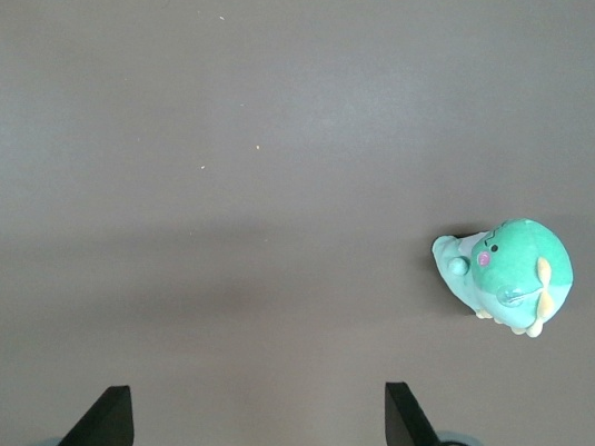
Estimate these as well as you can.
| distance the spot at pixel column 48, row 277 to the spot at pixel column 553, row 198 (centimeters) | 75.6 |
| the spot at pixel column 6, row 135 distance from viewpoint (centimeters) | 60.6 |
| line length the spot at pixel column 339, row 85 to the spot at pixel column 6, row 135 (centimeters) | 48.0 |
| the spot at pixel column 553, row 198 depth (centimeters) | 62.5 |
| sensor-to-spot at pixel column 48, row 277 distance (centimeters) | 63.9 |
| point-to-point distance the spot at pixel column 106, row 384–the spot at pixel column 243, row 13 (centimeters) | 58.9 |
